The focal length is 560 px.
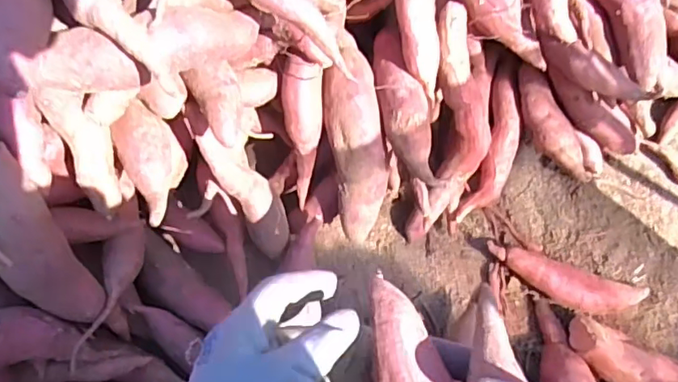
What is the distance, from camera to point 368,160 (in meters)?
0.50

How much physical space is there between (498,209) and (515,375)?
36.1cm

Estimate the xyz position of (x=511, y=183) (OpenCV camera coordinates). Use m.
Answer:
(0.200, -0.009, 0.646)

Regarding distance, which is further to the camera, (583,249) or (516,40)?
(583,249)

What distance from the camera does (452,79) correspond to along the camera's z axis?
0.53 metres

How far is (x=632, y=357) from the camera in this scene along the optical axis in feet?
1.83

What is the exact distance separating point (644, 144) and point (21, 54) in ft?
2.13

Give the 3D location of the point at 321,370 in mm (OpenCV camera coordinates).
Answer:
(-9, 94, 295)

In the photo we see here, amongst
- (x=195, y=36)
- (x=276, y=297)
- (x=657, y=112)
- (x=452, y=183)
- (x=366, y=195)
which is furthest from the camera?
(x=657, y=112)

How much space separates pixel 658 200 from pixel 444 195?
0.28 meters

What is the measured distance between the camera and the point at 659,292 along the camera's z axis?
621mm

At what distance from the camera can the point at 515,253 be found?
0.58 m

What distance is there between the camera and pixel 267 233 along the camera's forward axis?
54.1 centimetres

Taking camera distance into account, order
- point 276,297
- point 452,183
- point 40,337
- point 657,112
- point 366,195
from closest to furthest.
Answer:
point 276,297 → point 40,337 → point 366,195 → point 452,183 → point 657,112

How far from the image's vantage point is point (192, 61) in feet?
1.29

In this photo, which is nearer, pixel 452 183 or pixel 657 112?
pixel 452 183

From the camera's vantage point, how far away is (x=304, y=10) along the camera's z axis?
0.40 metres

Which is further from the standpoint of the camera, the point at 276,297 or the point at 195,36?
the point at 195,36

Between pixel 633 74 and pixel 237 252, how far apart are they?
16.80 inches

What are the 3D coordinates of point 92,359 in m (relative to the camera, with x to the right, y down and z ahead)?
(-0.213, 0.146, 0.486)

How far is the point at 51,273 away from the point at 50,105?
0.12m

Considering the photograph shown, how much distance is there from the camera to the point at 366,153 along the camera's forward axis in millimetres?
501

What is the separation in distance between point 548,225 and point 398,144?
0.25 metres
